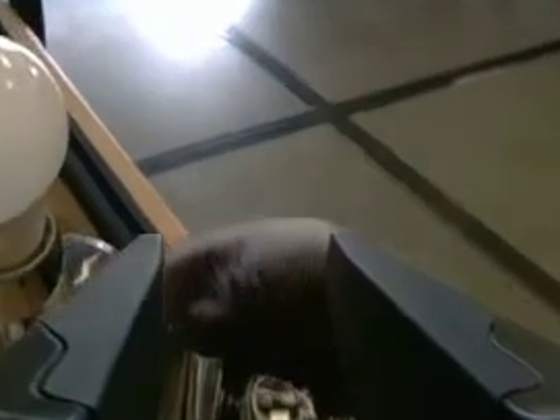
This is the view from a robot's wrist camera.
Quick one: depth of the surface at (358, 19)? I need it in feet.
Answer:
8.1 ft
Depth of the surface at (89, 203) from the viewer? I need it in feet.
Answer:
1.1 ft
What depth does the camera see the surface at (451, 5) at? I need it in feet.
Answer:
8.8 ft
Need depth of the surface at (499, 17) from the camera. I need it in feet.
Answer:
8.7 ft
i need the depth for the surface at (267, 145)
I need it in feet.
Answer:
6.0 ft
